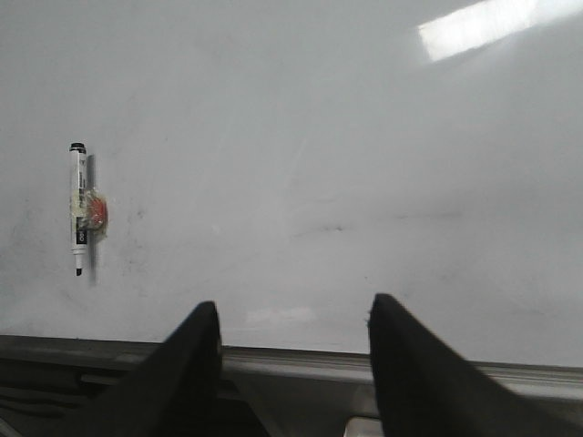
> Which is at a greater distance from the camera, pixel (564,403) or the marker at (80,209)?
the marker at (80,209)
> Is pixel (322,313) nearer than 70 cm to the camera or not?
yes
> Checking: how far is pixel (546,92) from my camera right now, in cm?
about 27.3 cm
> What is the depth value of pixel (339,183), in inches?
about 13.2 in
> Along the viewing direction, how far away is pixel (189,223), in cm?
about 41.0 cm
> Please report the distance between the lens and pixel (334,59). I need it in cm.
about 34.6 cm
